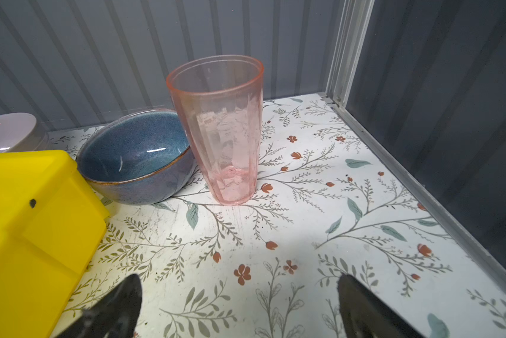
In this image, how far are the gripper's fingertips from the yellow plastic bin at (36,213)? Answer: About 16 cm straight-line.
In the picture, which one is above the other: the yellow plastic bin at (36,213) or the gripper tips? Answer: In the picture, the yellow plastic bin at (36,213) is above the gripper tips.
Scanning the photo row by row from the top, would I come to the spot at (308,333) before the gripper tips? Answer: No.
